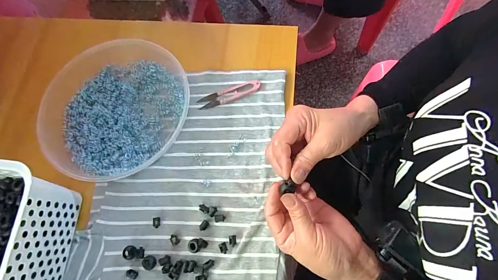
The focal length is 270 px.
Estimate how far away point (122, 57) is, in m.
0.400
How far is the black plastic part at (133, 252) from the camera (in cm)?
36.5
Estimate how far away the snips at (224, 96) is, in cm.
43.2
